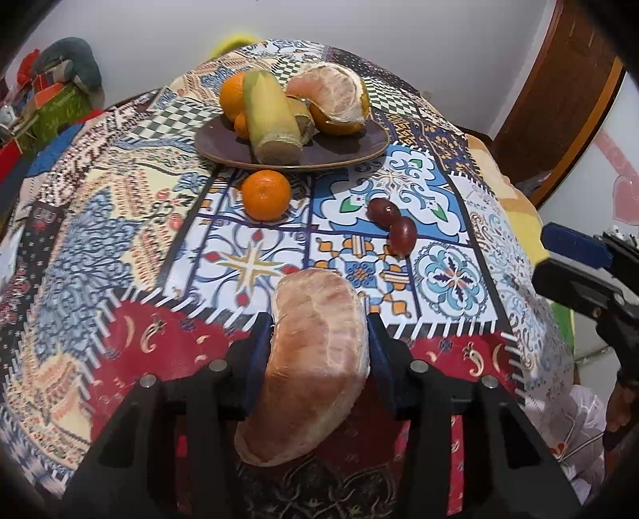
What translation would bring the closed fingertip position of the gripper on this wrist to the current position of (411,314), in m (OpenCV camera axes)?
(0.053, -0.002, 0.000)

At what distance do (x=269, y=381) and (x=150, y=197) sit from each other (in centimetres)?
16.3

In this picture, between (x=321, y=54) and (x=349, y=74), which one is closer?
(x=349, y=74)

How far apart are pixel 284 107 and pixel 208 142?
81mm

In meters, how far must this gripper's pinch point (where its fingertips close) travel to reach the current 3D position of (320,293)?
0.025

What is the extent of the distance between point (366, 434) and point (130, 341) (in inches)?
4.99

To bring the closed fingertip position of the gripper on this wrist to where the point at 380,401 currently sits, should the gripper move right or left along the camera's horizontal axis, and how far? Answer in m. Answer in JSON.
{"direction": "right", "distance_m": 0.029}

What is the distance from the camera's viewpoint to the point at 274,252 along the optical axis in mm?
149

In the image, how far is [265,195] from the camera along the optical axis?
14.8cm

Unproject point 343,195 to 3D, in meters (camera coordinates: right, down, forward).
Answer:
(0.018, -0.048, 0.187)

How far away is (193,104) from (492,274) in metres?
0.393

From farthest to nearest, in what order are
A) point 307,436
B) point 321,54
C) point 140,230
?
point 321,54, point 140,230, point 307,436

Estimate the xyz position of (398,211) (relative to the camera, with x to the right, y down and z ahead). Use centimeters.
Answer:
(5.6, -3.3, 16.8)

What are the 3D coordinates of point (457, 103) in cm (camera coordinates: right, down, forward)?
(106.1, -119.6, 140.8)

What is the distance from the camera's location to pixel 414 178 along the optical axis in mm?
206

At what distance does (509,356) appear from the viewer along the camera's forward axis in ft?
0.368

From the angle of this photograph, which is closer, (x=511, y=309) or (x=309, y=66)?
(x=511, y=309)

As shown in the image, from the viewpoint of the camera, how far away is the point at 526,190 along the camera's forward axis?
3.820ft

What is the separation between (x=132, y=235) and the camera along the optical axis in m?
0.131

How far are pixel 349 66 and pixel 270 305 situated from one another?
563 millimetres

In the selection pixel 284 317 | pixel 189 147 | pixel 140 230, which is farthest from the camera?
pixel 189 147

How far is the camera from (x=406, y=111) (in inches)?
13.17

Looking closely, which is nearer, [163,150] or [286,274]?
[286,274]

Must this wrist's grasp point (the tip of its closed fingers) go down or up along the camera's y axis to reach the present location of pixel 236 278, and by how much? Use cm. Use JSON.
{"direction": "up", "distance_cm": 2.3}

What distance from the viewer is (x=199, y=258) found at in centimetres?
13.6

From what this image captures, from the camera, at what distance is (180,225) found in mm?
145

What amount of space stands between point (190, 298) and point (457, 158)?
320mm
